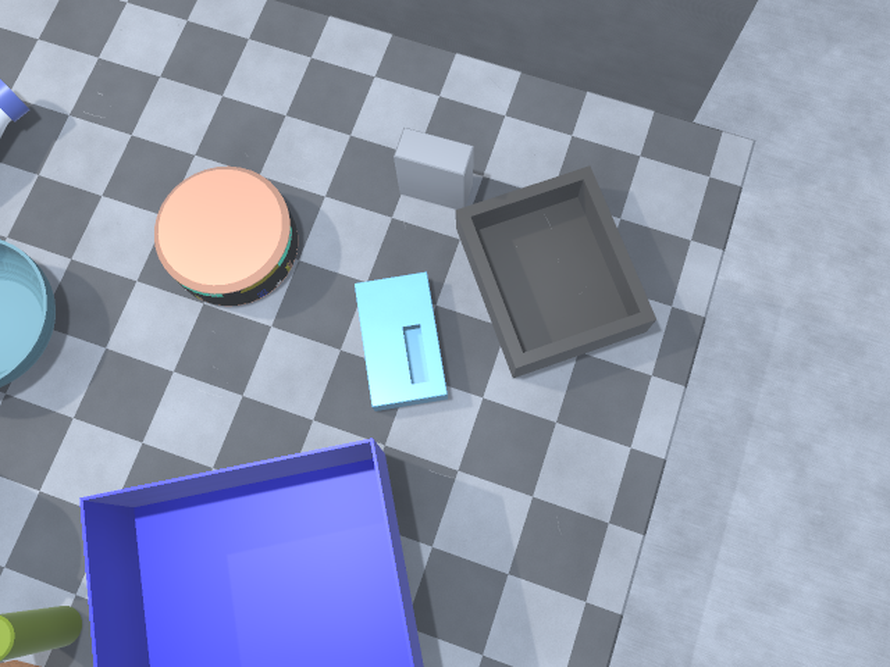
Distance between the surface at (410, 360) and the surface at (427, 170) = 0.12 m
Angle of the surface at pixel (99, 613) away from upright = 1°
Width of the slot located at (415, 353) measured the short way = 0.01 m
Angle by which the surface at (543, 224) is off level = 0°
